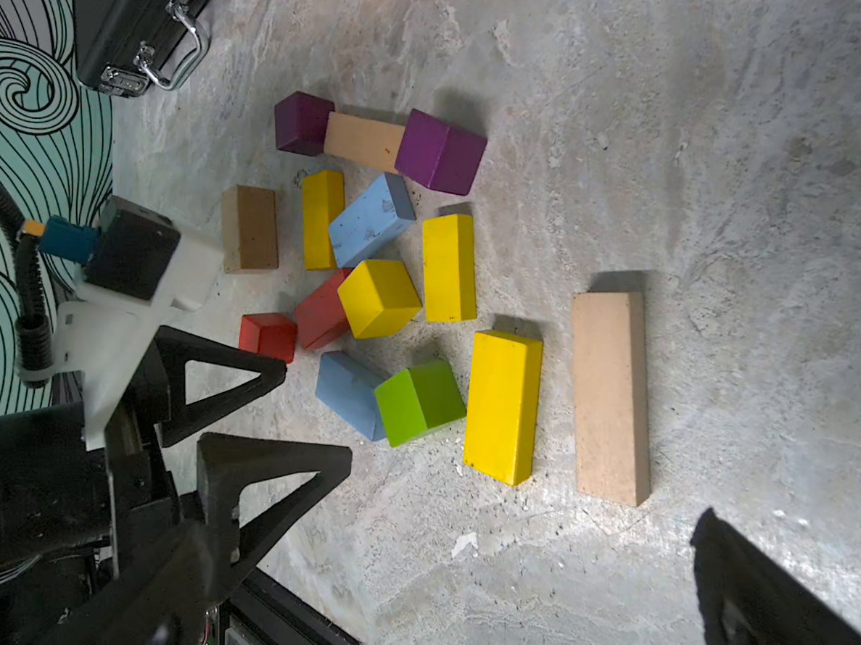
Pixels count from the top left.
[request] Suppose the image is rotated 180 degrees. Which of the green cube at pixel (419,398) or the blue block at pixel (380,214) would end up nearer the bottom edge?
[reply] the blue block
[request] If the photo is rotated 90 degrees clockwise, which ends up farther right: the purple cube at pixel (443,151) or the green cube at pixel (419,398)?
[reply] the purple cube
